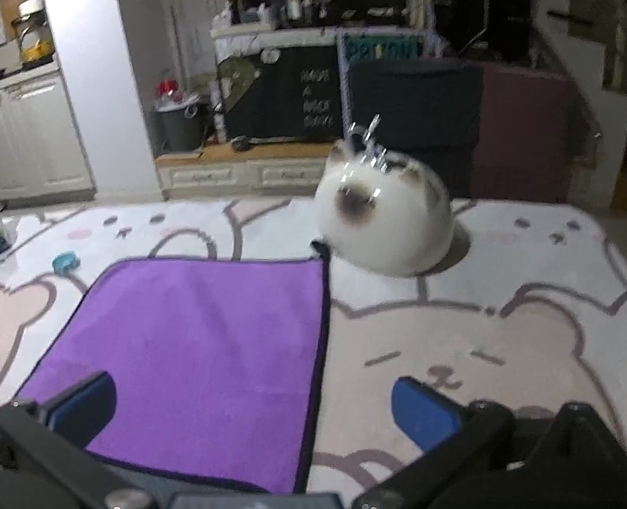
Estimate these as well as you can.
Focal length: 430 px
I'm checking: pixel (188, 266) further than 0.3 m from the camera? Answer in JSON. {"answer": true}
Of pixel (95, 136) and pixel (94, 230), which sits deeper in the scene? Answer in JSON. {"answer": "pixel (95, 136)"}
depth from camera for pixel (35, 12)
Answer in m. Answer in JSON. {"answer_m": 1.709}
What's the distance to pixel (261, 427) from the camera position in m? Answer in JSON. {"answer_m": 0.315}
Depth-wise, which is further back, pixel (287, 118) or pixel (147, 434)? Answer in JSON. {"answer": "pixel (287, 118)"}
